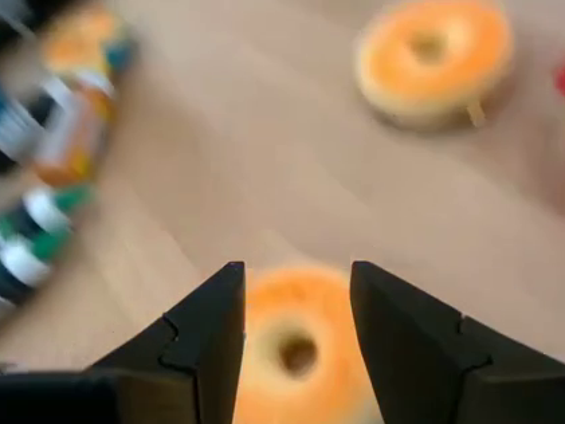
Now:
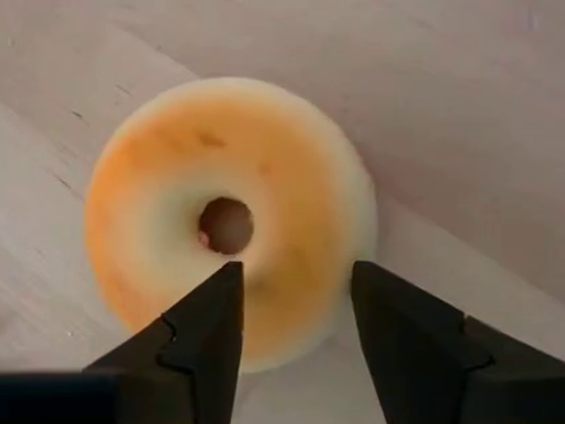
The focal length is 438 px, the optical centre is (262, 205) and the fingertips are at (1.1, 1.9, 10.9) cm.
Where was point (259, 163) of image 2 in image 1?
[323, 307]
